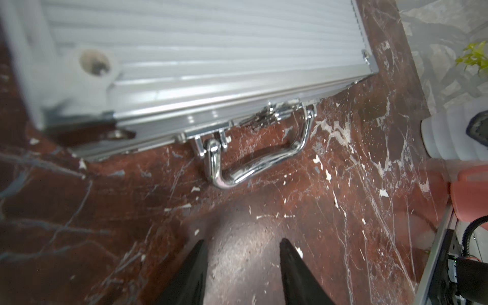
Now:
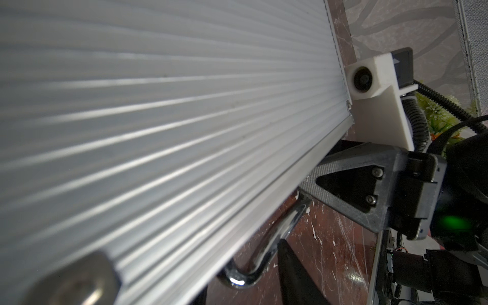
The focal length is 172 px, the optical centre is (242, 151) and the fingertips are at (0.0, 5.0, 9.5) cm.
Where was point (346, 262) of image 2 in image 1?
[380, 247]
